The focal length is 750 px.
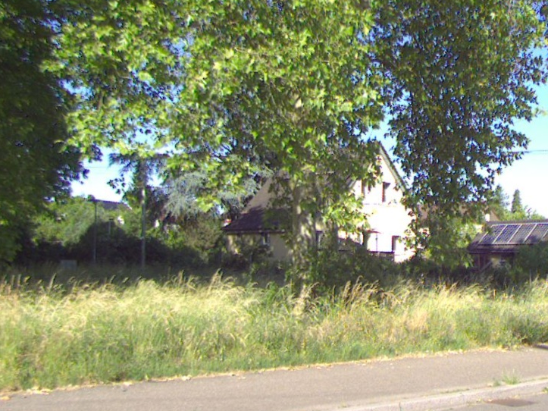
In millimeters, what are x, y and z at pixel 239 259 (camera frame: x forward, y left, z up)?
(41436, 1736, -2857)

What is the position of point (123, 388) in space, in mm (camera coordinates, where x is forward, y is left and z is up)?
(8311, 1593, -1905)

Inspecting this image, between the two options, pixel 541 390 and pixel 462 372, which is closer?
pixel 541 390

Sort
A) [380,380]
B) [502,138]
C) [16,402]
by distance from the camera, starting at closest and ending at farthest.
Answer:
1. [16,402]
2. [380,380]
3. [502,138]

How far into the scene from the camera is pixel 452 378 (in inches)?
362

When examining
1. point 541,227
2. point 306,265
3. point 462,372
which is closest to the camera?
point 462,372

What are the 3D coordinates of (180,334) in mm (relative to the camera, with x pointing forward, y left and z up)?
(10077, 1204, -1643)

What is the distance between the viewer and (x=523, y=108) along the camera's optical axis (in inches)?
576

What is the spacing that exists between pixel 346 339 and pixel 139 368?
10.7 feet

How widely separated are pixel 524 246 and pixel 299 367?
85.6 ft

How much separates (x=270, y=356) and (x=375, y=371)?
1.40 metres

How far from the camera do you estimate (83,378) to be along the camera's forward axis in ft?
28.3

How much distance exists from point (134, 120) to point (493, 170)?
7180 mm

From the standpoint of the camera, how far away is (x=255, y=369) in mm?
9521

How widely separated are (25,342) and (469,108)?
10.5 metres

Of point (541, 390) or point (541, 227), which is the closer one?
point (541, 390)

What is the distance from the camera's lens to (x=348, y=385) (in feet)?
28.0

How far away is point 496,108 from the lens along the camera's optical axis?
16460 millimetres

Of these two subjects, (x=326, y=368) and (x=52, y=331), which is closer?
(x=52, y=331)

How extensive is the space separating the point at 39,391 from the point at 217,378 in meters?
1.94

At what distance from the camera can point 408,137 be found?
1994 cm

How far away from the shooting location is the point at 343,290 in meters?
14.0

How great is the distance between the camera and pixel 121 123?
13106 mm
